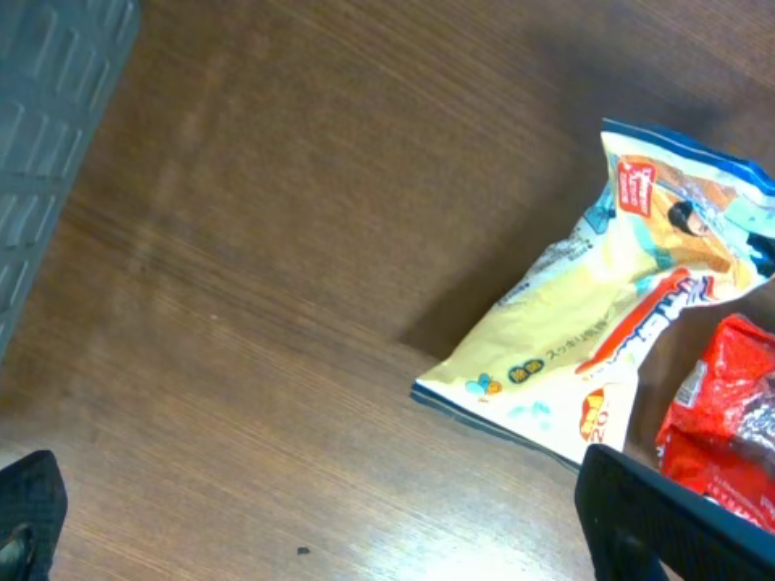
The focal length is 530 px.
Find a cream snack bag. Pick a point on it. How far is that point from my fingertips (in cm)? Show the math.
Where the fingertips would meet: pixel (319, 476), depth: about 9.5 cm
Cream snack bag: pixel (695, 228), depth: about 23.5 cm
Ahead = object depth - fingertip depth = 23.5 - 9.5 = 14.0 cm
Right of the fingertips: about 16.9 cm
Down from the fingertips: about -6.2 cm
Distance = sqrt(ahead^2 + right^2 + down^2) = sqrt(14.0^2 + 16.9^2 + (-6.2)^2) = 22.8 cm
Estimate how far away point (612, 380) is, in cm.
29.1
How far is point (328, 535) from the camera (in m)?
0.338
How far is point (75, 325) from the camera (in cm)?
32.0
